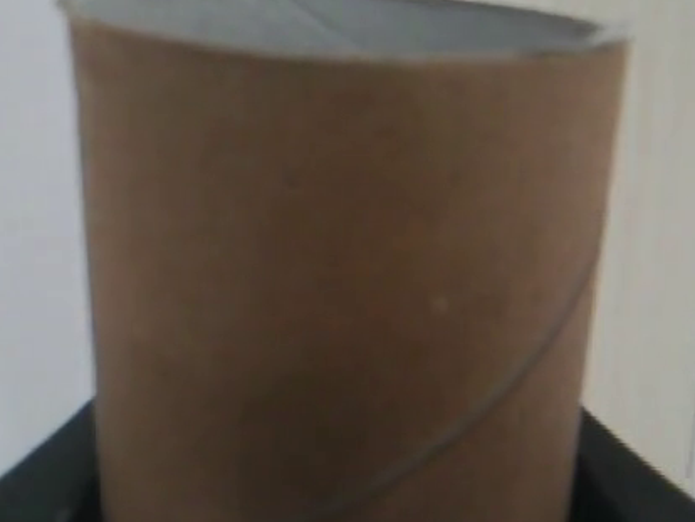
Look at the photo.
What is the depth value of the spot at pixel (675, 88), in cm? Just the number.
35.4
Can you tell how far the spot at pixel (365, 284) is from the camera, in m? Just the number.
0.064
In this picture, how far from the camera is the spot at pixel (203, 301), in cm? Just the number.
6.6
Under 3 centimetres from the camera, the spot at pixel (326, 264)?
No.
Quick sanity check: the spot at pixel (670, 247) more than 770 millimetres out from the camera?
No.
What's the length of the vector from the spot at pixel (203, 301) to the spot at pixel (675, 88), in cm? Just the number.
33.5
